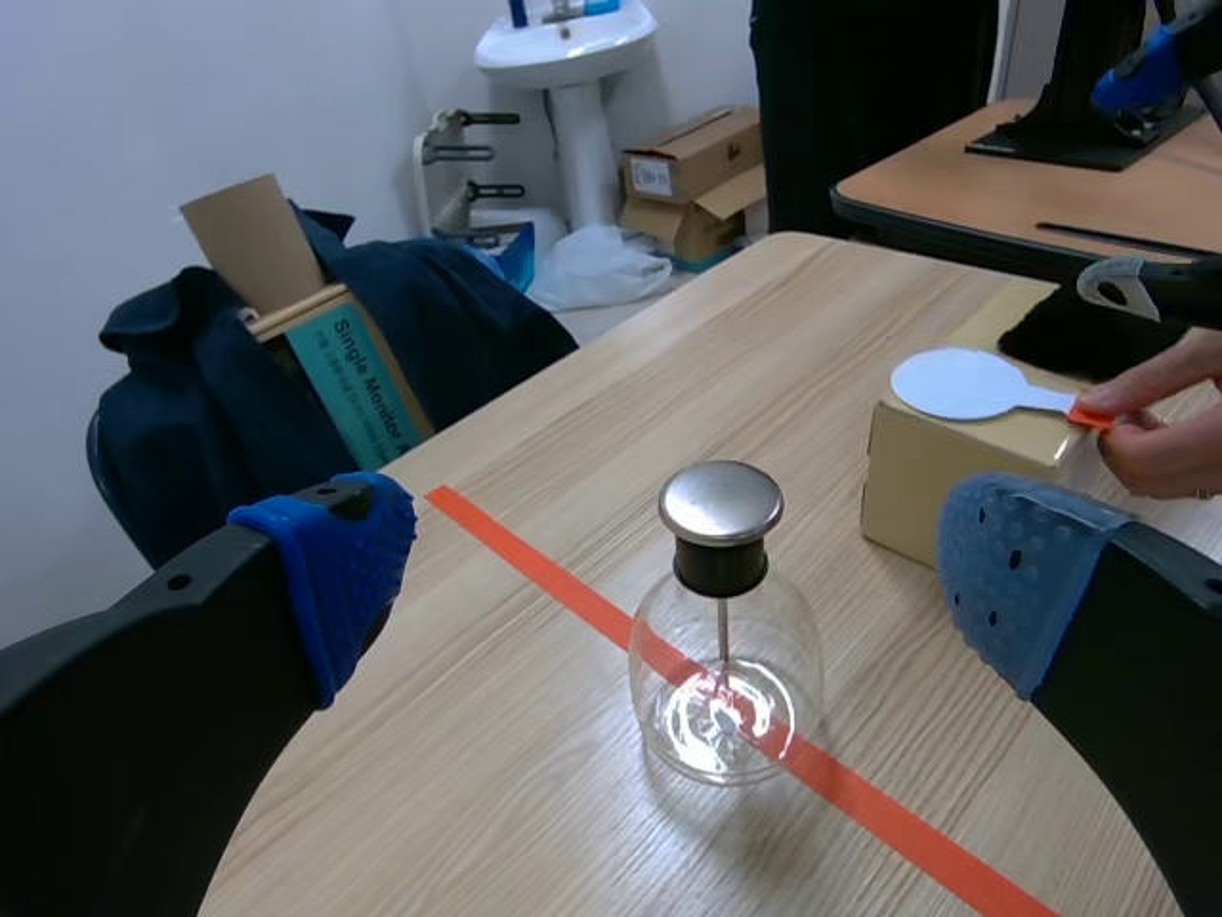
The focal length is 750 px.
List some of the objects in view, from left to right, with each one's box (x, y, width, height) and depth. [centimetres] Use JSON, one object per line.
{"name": "dark blue jacket", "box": [90, 216, 485, 349], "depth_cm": 58.7}
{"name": "brown cardboard box", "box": [181, 176, 252, 294], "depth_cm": 61.8}
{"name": "orange tape strip", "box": [428, 487, 628, 430], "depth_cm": 31.9}
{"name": "white pedestal sink", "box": [475, 0, 182, 229], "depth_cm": 206.9}
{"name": "white plastic bag", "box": [529, 225, 143, 86], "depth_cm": 229.9}
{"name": "brown cardboard box", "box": [621, 166, 145, 103], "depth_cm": 232.8}
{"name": "brown cardboard box", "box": [624, 107, 140, 97], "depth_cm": 217.4}
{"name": "clear glass bottle", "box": [630, 460, 193, 325], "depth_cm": 32.7}
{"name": "black cloth", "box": [750, 0, 249, 237], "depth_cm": 116.2}
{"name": "brown cardboard box", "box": [861, 283, 237, 284], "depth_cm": 41.3}
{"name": "black monitor stand", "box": [966, 0, 235, 172], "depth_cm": 84.8}
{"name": "black cloth", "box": [997, 287, 191, 95], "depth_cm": 42.1}
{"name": "orange tape strip", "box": [1067, 403, 48, 29], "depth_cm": 37.3}

